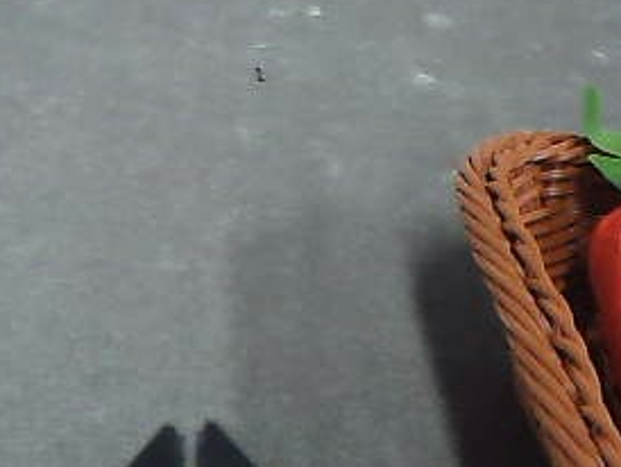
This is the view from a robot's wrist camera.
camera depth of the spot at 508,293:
10.0 inches.
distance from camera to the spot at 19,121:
16.4 inches.
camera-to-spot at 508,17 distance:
22.8 inches.
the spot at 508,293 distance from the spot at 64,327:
5.5 inches.
